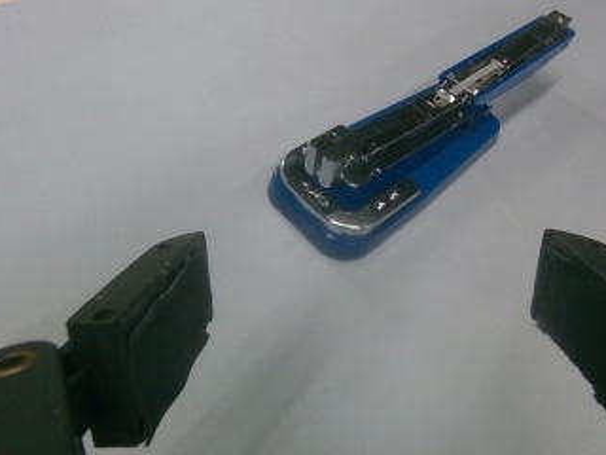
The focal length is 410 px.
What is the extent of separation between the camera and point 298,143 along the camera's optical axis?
0.217 meters

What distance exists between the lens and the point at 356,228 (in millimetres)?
170

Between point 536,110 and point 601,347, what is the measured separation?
0.746ft

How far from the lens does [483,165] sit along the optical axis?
21.9 cm

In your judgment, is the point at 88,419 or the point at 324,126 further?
the point at 324,126

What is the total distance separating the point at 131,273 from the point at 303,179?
0.357 feet

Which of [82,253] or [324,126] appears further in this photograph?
[324,126]

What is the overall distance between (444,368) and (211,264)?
0.101 meters

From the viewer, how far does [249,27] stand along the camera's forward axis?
27.5 centimetres

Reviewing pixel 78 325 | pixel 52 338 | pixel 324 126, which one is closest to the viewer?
pixel 78 325

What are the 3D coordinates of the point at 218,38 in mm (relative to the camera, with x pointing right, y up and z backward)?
(-53, 120, -264)

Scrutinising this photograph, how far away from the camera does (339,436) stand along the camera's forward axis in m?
0.138

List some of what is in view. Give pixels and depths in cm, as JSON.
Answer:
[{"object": "opened blue stapler", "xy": [404, 143], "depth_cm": 18.7}]

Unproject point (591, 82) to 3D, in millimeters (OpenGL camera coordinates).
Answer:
(206, 104, -278)

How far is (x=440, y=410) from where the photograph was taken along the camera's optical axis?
145mm

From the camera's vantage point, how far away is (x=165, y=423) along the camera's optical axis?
138mm

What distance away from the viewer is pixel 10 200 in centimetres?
18.3

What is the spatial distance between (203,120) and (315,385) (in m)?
0.146
